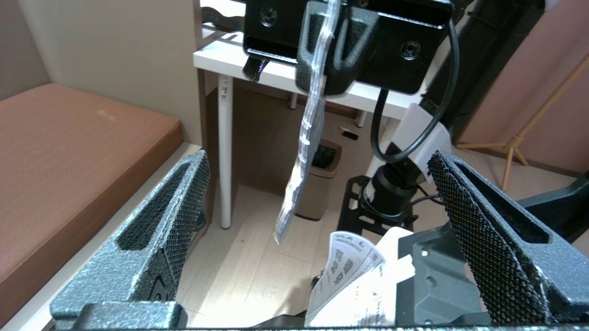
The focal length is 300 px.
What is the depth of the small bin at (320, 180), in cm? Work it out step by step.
Actual size: about 35.5 cm
Opposite edges: (308, 219), (333, 142)
Size in pixels = sqrt((333 - 308)^2 + (219 - 142)^2) = 81 px
Distance from the camera = focal length * actual size / size in pixels = 300 * 35.5 / 81 = 131.5 cm
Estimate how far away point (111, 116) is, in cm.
83.1
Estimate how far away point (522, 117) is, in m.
1.929
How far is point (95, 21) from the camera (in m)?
0.761
